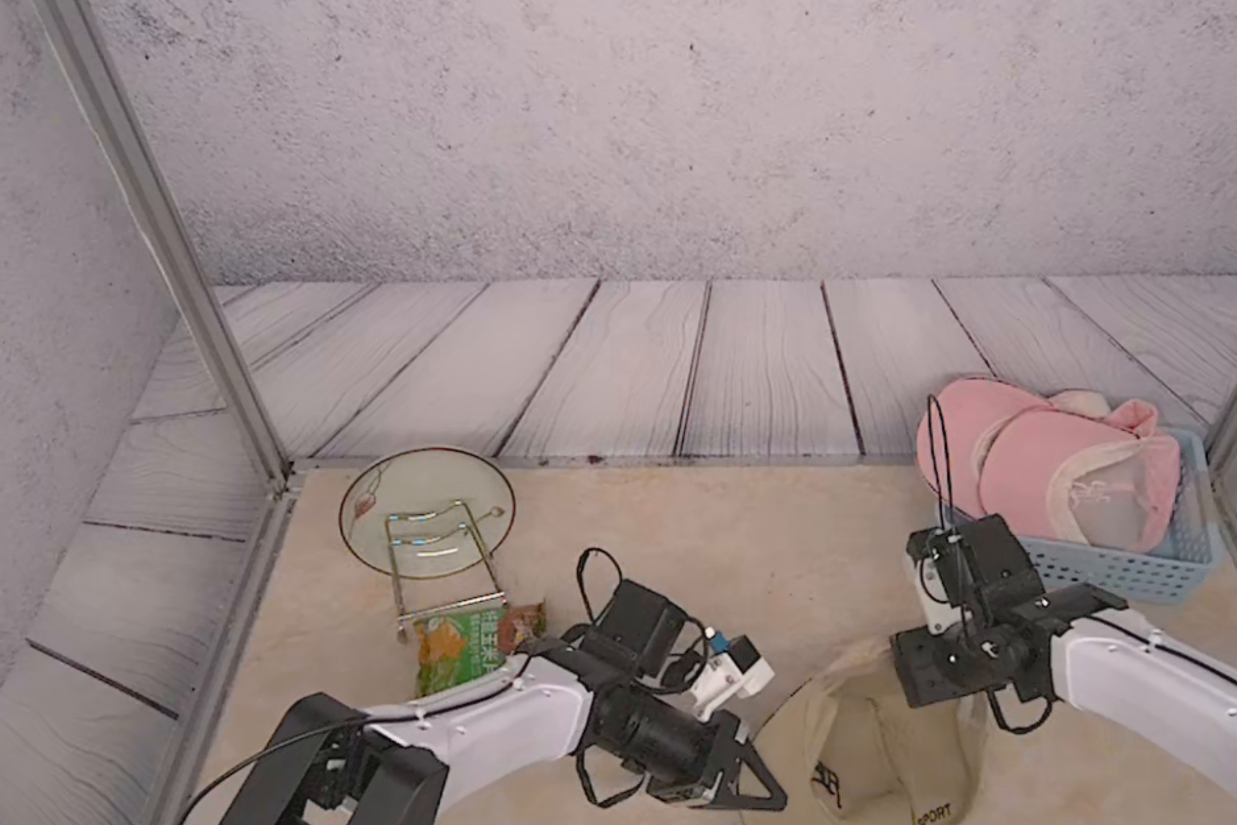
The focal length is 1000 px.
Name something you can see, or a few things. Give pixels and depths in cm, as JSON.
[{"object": "metal wire plate rack", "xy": [405, 612], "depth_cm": 105.9}, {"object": "pale green ceramic plate", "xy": [426, 510], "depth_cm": 101.1}]
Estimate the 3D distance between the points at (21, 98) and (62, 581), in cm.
39.9
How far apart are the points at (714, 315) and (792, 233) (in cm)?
12.8
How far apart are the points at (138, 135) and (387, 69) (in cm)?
25.1
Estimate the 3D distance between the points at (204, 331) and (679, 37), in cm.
60.0
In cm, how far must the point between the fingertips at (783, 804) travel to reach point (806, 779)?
4.0
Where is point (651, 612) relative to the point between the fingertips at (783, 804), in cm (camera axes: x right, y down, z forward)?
-10.8, -16.7, -6.5
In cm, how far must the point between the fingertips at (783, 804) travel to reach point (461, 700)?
34.9
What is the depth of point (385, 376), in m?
1.176
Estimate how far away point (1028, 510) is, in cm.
110.1
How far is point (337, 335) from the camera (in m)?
1.131
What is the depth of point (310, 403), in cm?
120.4
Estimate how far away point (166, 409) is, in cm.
104.0
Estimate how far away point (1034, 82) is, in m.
0.921
